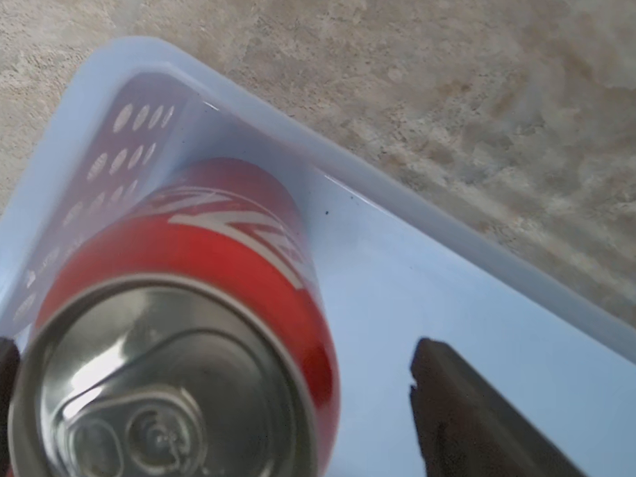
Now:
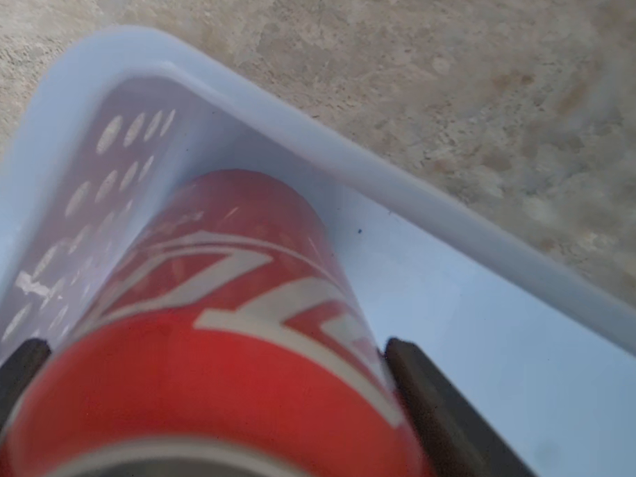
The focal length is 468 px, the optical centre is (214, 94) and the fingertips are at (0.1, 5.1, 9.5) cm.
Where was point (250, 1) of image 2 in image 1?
[238, 19]
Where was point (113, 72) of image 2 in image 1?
[126, 70]
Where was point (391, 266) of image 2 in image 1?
[354, 244]
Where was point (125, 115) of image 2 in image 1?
[135, 104]
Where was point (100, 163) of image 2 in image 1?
[115, 140]
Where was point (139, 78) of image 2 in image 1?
[146, 74]
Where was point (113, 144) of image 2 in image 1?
[125, 125]
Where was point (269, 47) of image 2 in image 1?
[253, 57]
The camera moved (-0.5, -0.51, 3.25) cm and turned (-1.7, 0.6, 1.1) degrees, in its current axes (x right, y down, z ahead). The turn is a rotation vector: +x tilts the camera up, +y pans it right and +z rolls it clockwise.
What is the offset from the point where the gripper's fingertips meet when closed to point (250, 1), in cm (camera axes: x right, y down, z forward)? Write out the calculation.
In image 1: (238, 19)
Lens distortion: small
Without the rotation = (238, 19) rotated by (1.7, -0.6, -1.1) degrees = (232, 4)
Shift in x = 232 - 250 = -18 px
Pixels from centre = 232 - 214 = 18 px
Depth = (focal length × move right - pixels from centre × move ahead) / shift = (468 × (-0.5) - 18 × 3.25) / (-18) = (-234 - 58.5) / (-18) = -292.5 / (-18) = 16.2 cm
Right of the camera ≈ 1.3 cm
Down from the camera ≈ -3.0 cm
Offset = (right, down, depth) - fingertips = (1.3, -3.0, 16.2) - (0.1, 5.1, 9.5) = (1.2, -8.1, 6.7) cm
Is that point where the fingertips would close? no
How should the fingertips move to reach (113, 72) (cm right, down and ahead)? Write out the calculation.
In image 1: (126, 70)
Lens distortion: small
Without the rotation = (126, 70) rotated by (1.7, -0.6, -1.1) degrees = (120, 58)
Shift in y = 58 - 72 = -14 px
Pixels from centre = 58 - 94 = -36 px
Depth = (focal length × move down - pixels from centre × move ahead) / shift = (468 × (-0.51) - (-36) × 3.25) / (-14) = (-238.68 - (-117)) / (-14) = -121.68 / (-14) = 8.7 cm
Right of the camera = (x - centre x) × depth / focal length = (113 - 214) × 8.7 / 468 = -1.9 cm
Down from the camera = (y - centre y) × depth / focal length = (72 - 94) × 8.7 / 468 = -0.4 cm
Offset = (right, down, depth) - fingertips = (-1.9, -0.4, 8.7) - (0.1, 5.1, 9.5) = (-2.0, -5.5, -0.8) cm
Is that point where the fingertips would close? no
